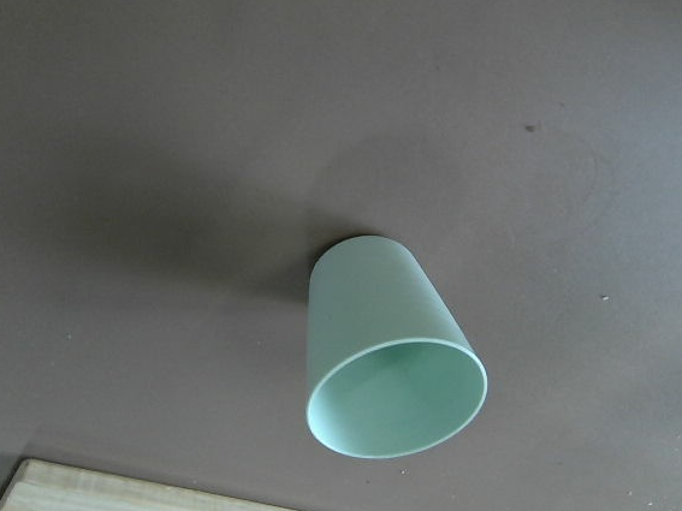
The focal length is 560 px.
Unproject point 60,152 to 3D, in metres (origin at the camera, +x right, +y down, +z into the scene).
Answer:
(-0.117, -0.043, 0.231)

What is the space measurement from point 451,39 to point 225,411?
25.4cm

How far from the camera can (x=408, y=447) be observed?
0.25 m

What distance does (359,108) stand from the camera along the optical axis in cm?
23.8

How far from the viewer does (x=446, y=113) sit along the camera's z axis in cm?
24.5

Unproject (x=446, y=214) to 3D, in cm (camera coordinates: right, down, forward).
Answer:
(5.3, -2.1, 28.0)

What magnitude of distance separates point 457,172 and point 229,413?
0.21 meters

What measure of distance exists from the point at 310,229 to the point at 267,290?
4.5 cm

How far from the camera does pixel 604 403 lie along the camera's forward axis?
40.4cm

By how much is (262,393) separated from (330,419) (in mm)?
105

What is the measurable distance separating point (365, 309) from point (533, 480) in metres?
0.32

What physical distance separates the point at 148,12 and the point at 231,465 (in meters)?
0.30

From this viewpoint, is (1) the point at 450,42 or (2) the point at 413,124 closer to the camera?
(1) the point at 450,42

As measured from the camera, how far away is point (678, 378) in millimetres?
398

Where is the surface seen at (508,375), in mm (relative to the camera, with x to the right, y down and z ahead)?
(110, 79, 368)

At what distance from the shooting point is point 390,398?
27.3cm

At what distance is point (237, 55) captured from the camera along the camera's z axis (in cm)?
21.7

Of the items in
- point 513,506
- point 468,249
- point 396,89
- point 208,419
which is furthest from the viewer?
point 513,506

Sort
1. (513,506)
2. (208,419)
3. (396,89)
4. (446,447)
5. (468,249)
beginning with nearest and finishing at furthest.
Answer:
(396,89) < (468,249) < (208,419) < (446,447) < (513,506)

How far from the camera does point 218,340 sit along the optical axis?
312 mm

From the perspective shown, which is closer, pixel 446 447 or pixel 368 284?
pixel 368 284

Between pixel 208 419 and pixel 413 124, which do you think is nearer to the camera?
pixel 413 124

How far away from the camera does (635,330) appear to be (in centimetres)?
35.7
